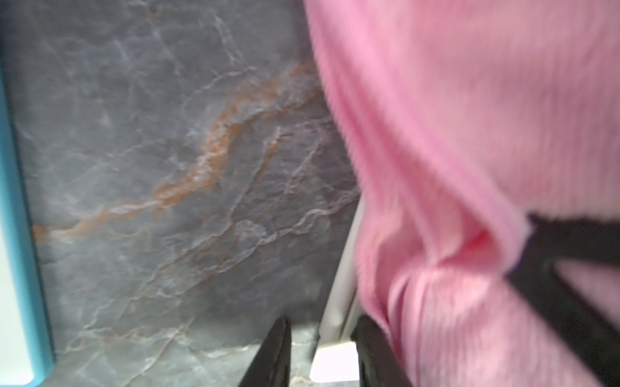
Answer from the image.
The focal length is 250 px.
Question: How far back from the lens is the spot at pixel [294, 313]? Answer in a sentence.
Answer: The camera is 9.5 centimeters from the spot at pixel [294, 313].

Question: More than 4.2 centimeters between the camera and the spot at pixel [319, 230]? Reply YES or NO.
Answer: YES.

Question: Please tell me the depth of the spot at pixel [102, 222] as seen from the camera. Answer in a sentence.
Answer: That's 7.5 centimeters.

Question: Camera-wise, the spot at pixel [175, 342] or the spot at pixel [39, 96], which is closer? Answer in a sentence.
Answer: I'd say the spot at pixel [39, 96].

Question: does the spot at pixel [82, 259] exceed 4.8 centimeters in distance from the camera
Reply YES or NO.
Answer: YES.

